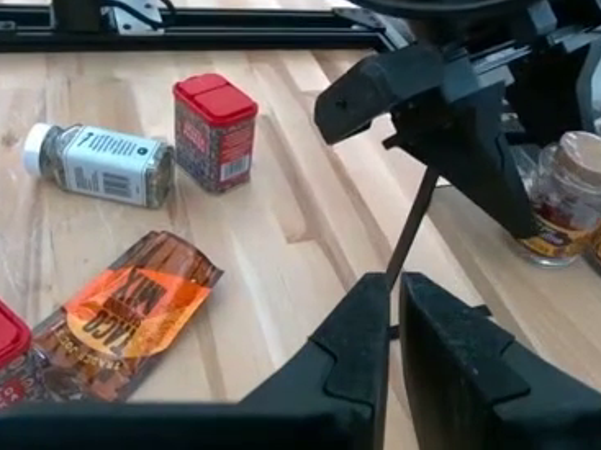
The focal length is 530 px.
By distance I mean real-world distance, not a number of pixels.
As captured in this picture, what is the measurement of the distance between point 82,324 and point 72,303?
0.020 m

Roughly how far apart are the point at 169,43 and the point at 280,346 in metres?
0.413

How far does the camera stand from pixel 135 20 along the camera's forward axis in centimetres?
61.9

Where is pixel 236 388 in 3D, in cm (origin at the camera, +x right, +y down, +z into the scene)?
(-4.0, 10.6, 35.3)

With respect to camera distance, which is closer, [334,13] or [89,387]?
[89,387]

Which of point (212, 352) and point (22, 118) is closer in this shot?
point (212, 352)

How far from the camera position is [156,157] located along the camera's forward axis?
1.427 feet

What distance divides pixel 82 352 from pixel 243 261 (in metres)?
0.131

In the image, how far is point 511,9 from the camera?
20.6 centimetres

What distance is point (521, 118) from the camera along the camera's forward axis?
296 millimetres

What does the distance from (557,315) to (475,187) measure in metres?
0.071

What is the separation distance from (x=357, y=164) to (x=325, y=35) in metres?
0.241

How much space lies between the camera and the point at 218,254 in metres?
0.429

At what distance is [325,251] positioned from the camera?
44.8 cm

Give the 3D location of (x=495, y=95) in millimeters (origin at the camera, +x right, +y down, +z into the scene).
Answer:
(89, -59, 233)

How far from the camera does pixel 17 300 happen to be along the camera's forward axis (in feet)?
1.238

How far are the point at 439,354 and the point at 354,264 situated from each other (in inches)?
14.35

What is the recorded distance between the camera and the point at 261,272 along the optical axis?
423 millimetres

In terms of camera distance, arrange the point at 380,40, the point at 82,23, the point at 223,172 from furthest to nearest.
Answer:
the point at 380,40, the point at 82,23, the point at 223,172

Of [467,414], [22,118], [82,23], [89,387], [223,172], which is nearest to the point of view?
[467,414]

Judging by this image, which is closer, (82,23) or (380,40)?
(82,23)

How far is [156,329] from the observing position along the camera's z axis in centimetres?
36.2

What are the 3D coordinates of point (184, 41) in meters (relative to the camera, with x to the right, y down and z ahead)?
(-0.136, -0.217, 0.633)
